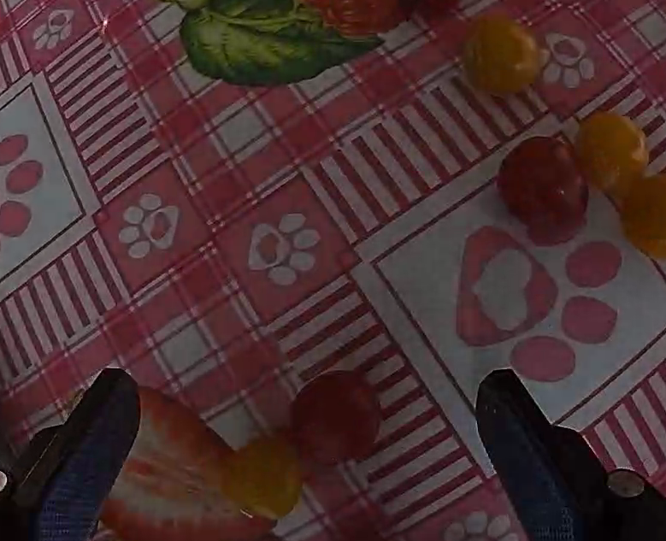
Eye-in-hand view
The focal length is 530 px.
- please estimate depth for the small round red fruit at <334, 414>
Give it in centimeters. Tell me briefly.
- 11.7 centimeters, roughly.
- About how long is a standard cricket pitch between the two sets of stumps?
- About 20 metres (22 yards)
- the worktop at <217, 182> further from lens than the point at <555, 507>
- Yes
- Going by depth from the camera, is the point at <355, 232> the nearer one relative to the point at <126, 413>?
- No
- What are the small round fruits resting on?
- A patterned tablecloth
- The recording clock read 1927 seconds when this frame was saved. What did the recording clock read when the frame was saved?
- 1927 seconds
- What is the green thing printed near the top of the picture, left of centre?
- A leaf
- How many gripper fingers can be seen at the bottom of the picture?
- There are two gripper fingers.
